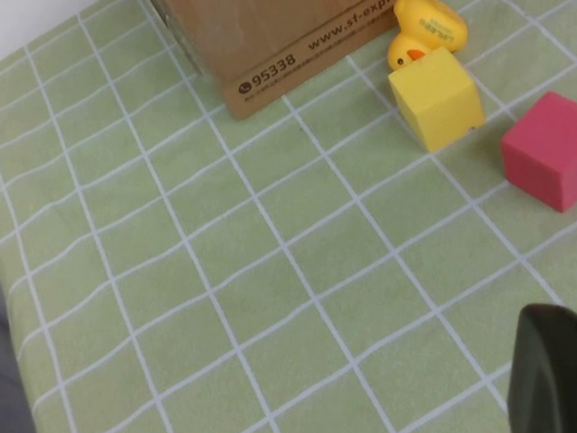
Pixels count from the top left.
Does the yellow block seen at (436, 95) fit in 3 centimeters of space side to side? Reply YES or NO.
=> NO.
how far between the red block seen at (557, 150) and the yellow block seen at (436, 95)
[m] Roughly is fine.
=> The direct distance between the red block seen at (557, 150) and the yellow block seen at (436, 95) works out to 0.07 meters.
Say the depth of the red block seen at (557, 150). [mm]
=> In camera coordinates, the red block seen at (557, 150) has a depth of 374 millimeters.
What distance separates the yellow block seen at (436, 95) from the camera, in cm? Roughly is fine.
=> The yellow block seen at (436, 95) is at a depth of 42 centimeters.
